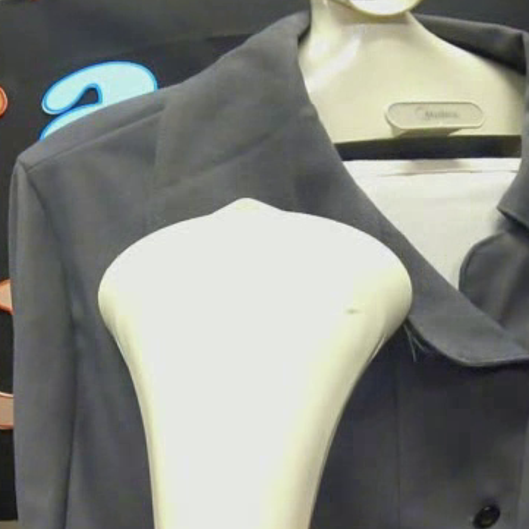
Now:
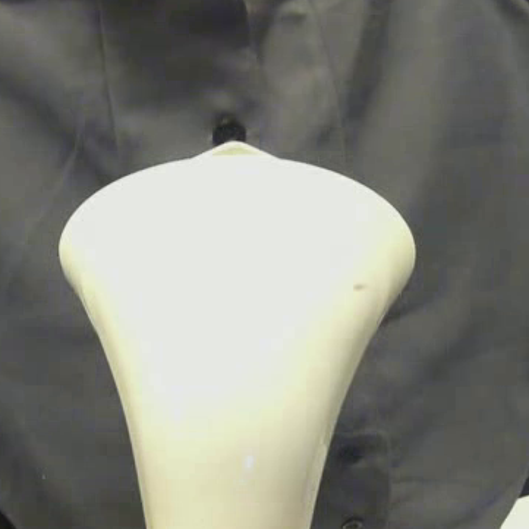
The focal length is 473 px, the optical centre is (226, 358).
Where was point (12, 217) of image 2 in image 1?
out of view
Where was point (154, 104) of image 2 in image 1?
[444, 475]
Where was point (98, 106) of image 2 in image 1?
[389, 475]
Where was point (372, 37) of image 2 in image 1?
out of view
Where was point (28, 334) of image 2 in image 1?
out of view
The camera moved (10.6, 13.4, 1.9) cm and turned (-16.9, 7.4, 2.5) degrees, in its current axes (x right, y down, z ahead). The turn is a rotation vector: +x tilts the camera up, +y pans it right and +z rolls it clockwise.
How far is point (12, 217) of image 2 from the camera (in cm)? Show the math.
Same point in image 1: out of view, so can't triangulate
Estimated depth ≈ 20.7 cm
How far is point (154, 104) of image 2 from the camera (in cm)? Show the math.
Same point in image 1: (444, 475)
Lens distortion: too large to triangulate
Estimated depth ≈ 18.9 cm
